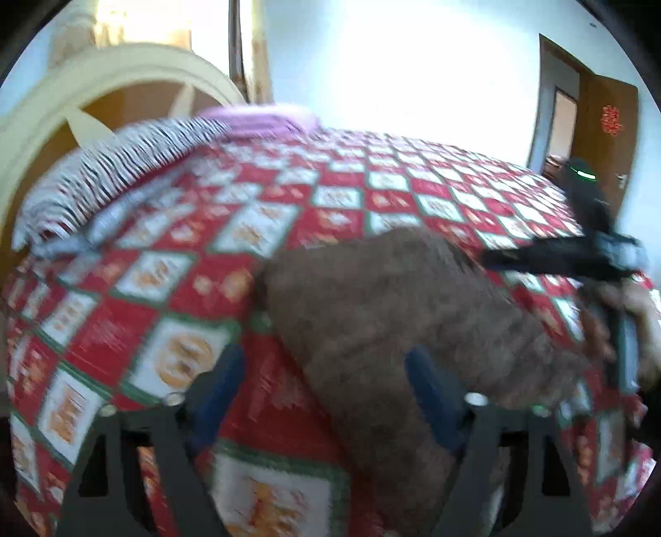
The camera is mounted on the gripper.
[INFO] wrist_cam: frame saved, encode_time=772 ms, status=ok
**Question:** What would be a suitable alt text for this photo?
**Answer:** A brown piece of fabric lies on a bed with a patterned red cover, with gripper jaws in the foreground.

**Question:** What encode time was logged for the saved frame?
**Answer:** The logged encode time was 772 ms.

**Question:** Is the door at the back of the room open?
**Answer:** Yes, the door is open.

**Question:** How far does the camera sit from the point @ (393,314) (centimeters)? Answer in JSON.
**Answer:** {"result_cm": 17.3}

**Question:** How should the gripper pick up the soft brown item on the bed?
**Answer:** Pinch a fold or edge of the brown fabric gently and lift it slowly, so that the bed cover isn't caught with it.

